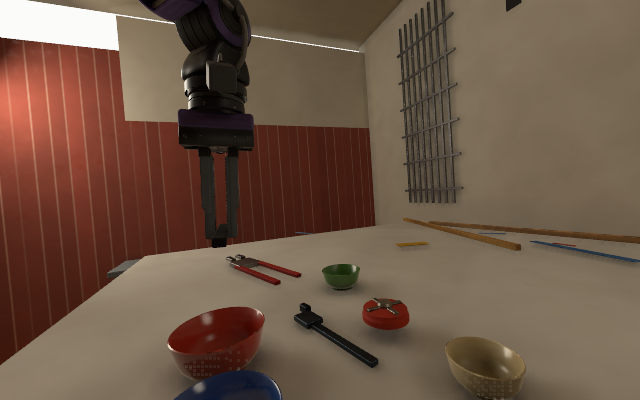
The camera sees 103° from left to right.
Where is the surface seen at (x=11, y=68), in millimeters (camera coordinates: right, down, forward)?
(-1966, -838, 1640)

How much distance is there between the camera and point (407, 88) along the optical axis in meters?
2.054

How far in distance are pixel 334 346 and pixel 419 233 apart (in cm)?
98.7

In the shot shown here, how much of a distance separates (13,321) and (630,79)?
3417mm

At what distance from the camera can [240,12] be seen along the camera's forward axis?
0.283m

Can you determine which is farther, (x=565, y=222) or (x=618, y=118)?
(x=565, y=222)

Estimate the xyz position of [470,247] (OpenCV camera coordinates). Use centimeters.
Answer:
(53.4, 16.9, 91.4)

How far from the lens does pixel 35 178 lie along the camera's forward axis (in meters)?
1.682

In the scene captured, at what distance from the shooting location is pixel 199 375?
0.994 feet

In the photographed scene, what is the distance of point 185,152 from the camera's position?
199.9cm

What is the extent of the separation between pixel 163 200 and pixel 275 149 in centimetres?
96.1

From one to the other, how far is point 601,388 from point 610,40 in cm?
137.5

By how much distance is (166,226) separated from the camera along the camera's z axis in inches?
76.85

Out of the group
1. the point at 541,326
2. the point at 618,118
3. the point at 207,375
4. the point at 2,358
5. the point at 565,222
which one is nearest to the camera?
the point at 207,375

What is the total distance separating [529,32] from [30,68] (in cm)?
293.1

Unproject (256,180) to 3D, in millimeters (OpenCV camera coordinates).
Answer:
(-542, -166, 2195)

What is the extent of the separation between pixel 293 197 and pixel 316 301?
5.891 feet

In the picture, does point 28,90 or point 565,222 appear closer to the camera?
point 565,222

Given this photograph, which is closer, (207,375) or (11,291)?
(207,375)

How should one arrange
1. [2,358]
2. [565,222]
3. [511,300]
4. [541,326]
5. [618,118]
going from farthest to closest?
[2,358] → [565,222] → [618,118] → [511,300] → [541,326]

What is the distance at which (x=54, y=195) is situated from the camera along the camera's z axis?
1.716 meters

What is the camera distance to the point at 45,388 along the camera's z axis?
0.337 metres

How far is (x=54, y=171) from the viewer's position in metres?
1.716
